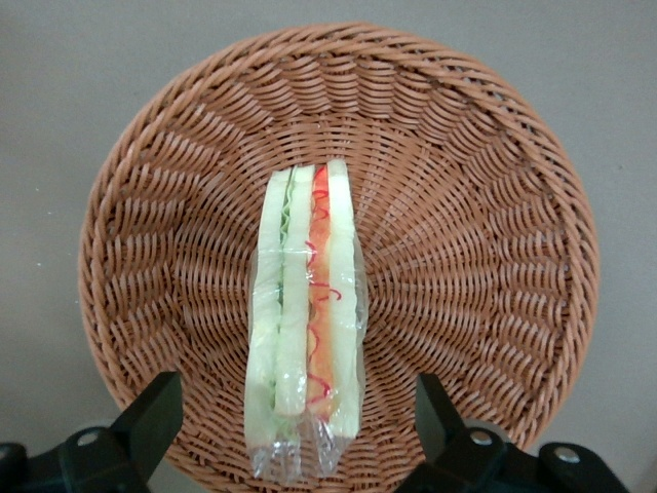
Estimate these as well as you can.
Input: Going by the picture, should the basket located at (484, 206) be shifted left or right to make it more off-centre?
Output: right
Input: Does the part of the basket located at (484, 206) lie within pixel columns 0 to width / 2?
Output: no
